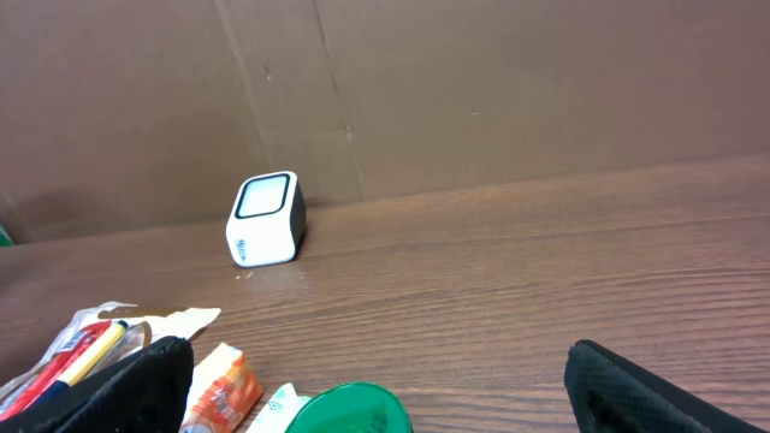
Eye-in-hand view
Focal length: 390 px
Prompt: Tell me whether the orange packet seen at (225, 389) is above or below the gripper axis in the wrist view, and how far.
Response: The orange packet seen at (225, 389) is 6.5 inches down.

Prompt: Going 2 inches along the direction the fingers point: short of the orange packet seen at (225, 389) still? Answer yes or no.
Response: Yes.

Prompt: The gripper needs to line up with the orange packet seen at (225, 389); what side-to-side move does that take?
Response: Probably 4.6 inches to the left.

